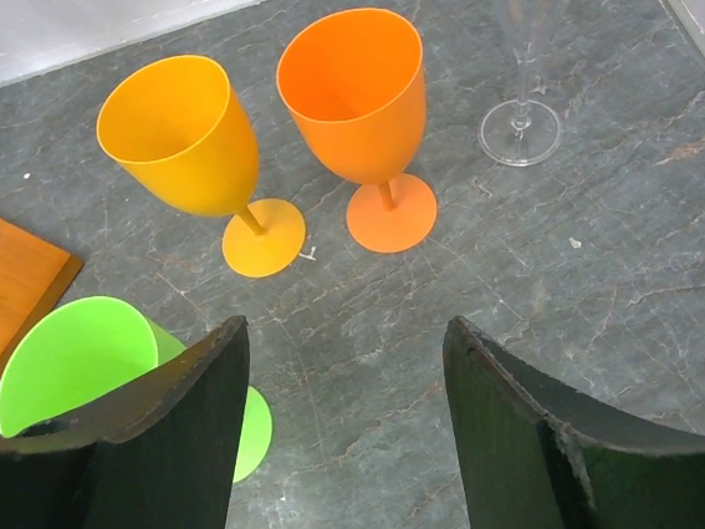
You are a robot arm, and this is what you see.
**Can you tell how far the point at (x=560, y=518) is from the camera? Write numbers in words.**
seven centimetres

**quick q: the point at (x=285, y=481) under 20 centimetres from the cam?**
no

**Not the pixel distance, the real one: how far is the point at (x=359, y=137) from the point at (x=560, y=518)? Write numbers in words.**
twenty-five centimetres

